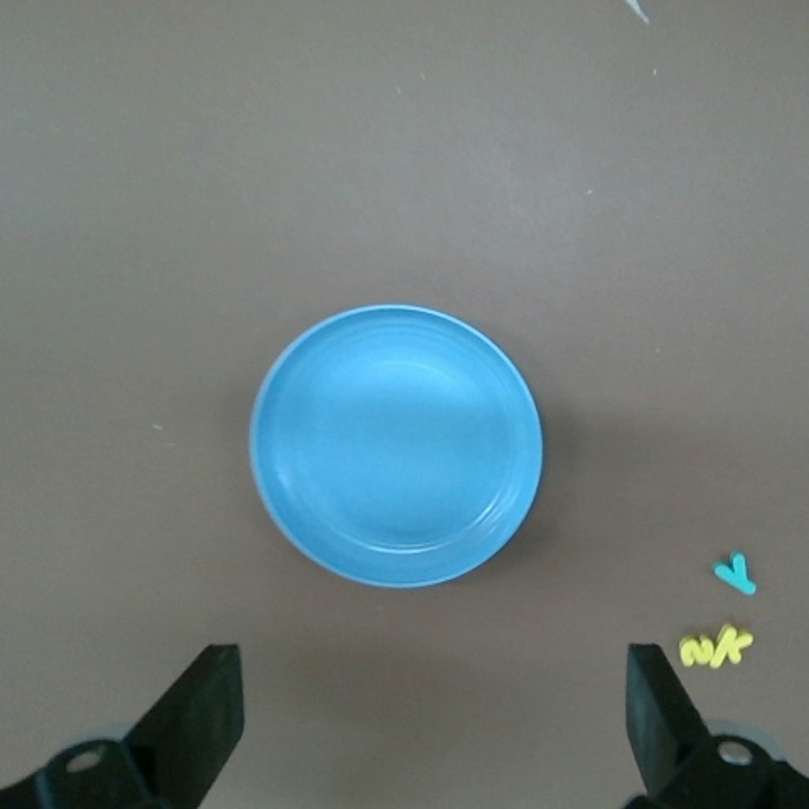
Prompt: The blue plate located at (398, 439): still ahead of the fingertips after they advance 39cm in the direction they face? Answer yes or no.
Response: no

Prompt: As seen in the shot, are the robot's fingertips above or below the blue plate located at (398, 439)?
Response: The robot's fingertips appear below the blue plate located at (398, 439) in the shot.

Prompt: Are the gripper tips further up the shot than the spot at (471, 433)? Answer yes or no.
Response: No.

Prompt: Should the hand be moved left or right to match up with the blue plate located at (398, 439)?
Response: Aligning the TCP with the blue plate located at (398, 439) requires a shift to the left.

